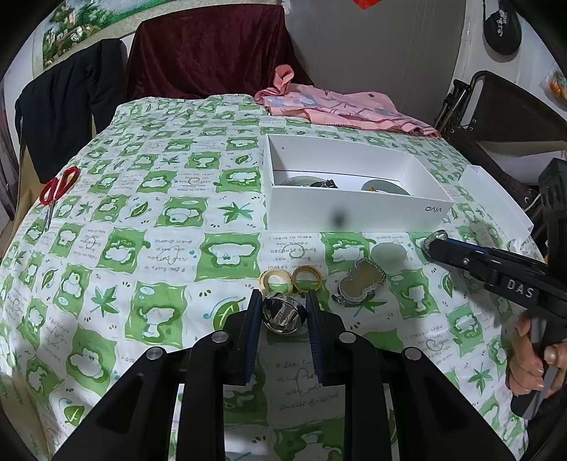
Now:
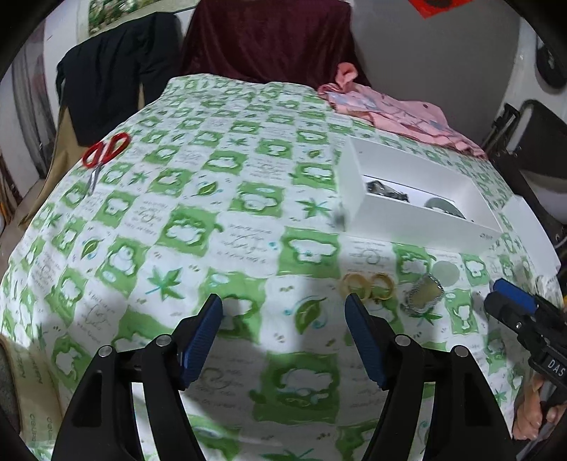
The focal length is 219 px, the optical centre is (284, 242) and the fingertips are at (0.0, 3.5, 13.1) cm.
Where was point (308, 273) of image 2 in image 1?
[225, 275]
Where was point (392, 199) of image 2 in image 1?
[312, 188]
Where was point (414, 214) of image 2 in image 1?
[341, 199]
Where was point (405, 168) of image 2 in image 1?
[336, 156]
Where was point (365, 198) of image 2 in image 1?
[273, 191]
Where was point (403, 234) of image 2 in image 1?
[334, 222]
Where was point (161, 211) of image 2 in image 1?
[101, 236]
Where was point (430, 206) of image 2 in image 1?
[366, 189]
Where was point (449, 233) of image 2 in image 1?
[390, 213]
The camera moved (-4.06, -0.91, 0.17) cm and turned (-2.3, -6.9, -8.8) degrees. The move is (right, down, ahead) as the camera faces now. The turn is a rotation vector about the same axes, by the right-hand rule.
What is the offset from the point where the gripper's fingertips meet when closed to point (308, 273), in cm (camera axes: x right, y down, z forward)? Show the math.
In image 1: (225, 275)
Lens distortion: small
Corrected for the turn = (225, 275) rotated by (2.3, 6.9, 8.8) degrees = (249, 258)
Disparity in x = 249 − 308 = -59 px
Pixels from centre = 249 − 284 = -35 px
Depth = (focal length × move right − pixels from centre × move ahead) / disparity = (219 × (-4.06) − (-35) × 0.17) / (-59) = (-889.14 − (-5.95)) / (-59) = -883.19 / (-59) = 15.0 cm
Right of the camera = (x − centre x) × depth / focal length = (308 − 284) × 15.0 / 219 = 1.6 cm
Down from the camera = (y − centre y) × depth / focal length = (273 − 242) × 15.0 / 219 = 2.1 cm
From the fingertips = (right, down, depth) − fingertips = (1.6, 2.1, 15.0) − (0.0, 3.5, 13.1) = (1.6, -1.4, 1.9) cm
If I closed now, would that point be between the fingertips? no
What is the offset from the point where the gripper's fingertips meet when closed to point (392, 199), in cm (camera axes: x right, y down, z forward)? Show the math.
In image 1: (312, 188)
Lens distortion: too large to triangulate
Estimated depth ≈ 14.0 cm
Right of the camera ≈ 7.6 cm
Down from the camera ≈ -3.0 cm
From the fingertips = (right, down, depth) − fingertips = (7.6, -3.0, 14.0) − (0.0, 3.5, 13.1) = (7.6, -6.5, 0.9) cm
If I closed now, would that point be between the fingertips? no
